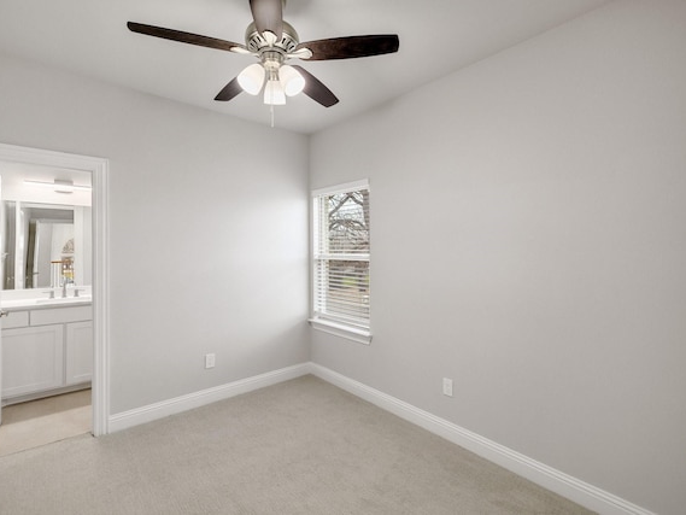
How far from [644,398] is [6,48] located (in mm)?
4134

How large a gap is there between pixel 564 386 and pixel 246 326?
2610 millimetres

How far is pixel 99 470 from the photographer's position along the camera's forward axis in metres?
2.24

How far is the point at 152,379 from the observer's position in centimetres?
292

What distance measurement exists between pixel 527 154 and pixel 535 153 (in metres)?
0.05

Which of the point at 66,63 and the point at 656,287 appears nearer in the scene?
the point at 656,287

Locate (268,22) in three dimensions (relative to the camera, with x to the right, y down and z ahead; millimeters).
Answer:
(-326, -1019, 1560)

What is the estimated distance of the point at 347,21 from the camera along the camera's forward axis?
6.47ft

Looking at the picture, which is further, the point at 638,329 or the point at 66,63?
the point at 66,63

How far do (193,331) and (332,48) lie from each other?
2514 millimetres

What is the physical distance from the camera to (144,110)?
284cm

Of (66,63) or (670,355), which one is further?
(66,63)

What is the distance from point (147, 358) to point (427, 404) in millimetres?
2267

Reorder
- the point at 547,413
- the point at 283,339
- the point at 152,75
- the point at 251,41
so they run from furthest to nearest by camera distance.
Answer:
the point at 283,339
the point at 152,75
the point at 547,413
the point at 251,41

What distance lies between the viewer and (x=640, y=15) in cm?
180

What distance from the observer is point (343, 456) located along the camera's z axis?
8.03 ft

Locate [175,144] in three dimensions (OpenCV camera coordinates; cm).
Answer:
(-142, -95, 301)

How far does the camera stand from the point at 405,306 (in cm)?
299

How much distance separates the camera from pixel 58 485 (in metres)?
2.09

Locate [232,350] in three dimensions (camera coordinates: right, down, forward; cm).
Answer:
(-105, 88, 339)

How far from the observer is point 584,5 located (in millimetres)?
1912

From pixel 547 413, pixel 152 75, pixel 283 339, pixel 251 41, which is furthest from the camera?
pixel 283 339

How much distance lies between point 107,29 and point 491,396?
128 inches
